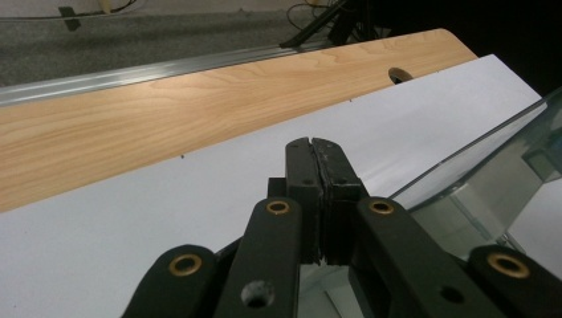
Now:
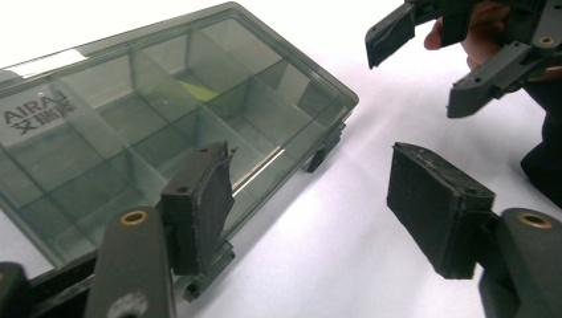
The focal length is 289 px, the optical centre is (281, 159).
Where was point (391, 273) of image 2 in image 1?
out of view
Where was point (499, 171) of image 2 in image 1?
out of view
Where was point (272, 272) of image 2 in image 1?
out of view
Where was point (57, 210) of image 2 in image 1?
out of view
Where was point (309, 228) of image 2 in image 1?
out of view
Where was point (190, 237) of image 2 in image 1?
on the gripper
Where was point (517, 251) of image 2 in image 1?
on the gripper
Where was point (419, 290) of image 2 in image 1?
out of view
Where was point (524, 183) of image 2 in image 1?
out of view
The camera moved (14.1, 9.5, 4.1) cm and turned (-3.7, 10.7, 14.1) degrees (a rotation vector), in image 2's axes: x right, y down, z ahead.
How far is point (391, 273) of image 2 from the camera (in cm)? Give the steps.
Match in image 1: out of view, so can't triangulate
Depth by eye ≈ 19.7 cm
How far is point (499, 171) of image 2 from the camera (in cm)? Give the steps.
Match in image 1: out of view, so can't triangulate
Depth by eye ≈ 30.4 cm
